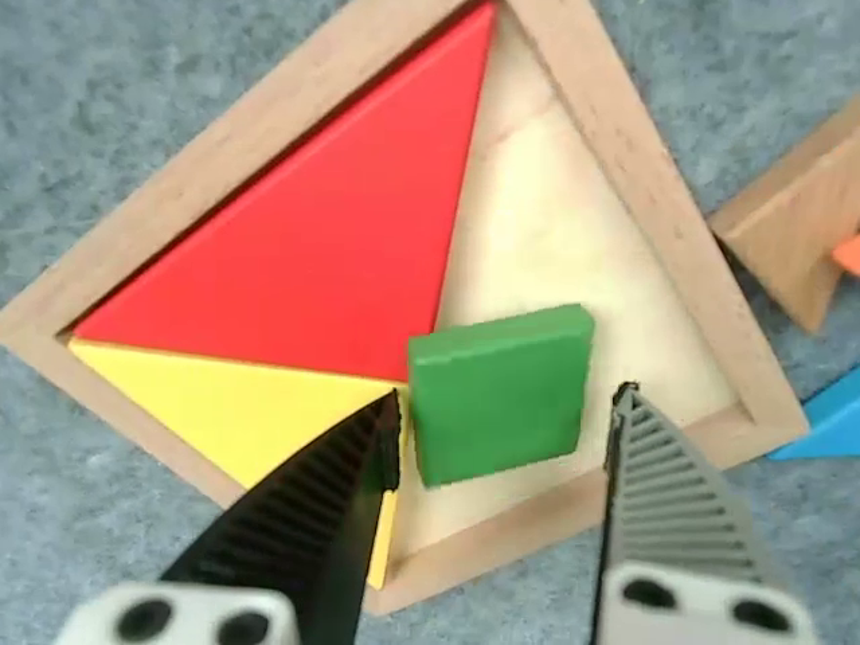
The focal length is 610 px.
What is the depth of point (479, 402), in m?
0.120
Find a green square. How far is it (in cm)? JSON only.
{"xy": [500, 393], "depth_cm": 11.9}
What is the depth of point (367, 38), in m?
0.089
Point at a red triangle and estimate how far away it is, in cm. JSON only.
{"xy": [336, 229], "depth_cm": 10.5}
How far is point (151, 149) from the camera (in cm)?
10.9
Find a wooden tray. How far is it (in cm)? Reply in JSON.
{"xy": [633, 175], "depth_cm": 10.1}
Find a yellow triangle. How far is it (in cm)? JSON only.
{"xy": [242, 402], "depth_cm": 12.8}
